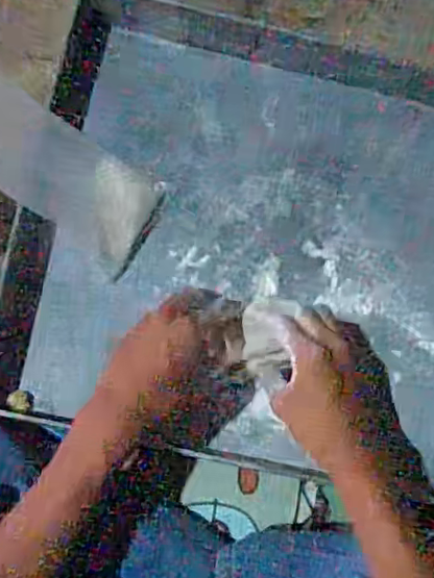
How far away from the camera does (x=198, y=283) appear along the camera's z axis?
62.3 cm

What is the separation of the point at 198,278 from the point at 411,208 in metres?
0.226

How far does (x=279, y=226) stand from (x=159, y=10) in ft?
0.776

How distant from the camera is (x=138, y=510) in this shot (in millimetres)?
507

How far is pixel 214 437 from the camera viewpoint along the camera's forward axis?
1.853 feet

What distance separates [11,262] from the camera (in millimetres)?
591

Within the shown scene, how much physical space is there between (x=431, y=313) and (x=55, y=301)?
1.201 feet

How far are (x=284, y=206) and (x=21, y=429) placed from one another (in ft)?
1.091

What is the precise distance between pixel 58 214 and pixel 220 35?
9.59 inches

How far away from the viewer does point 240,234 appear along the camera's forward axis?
63.9cm

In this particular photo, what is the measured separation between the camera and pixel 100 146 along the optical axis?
62.3 cm

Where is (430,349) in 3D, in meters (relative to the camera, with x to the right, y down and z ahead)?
(0.212, 0.063, 0.619)

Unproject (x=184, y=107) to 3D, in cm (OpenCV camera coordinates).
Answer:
(-3.2, -17.4, 65.8)

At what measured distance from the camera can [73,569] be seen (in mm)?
455

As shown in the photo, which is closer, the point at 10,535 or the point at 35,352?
the point at 10,535

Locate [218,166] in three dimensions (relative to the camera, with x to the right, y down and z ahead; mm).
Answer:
(2, -116, 646)

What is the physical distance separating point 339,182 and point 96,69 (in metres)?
0.256

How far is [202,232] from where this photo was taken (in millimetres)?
633

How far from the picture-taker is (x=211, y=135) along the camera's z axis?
0.654m
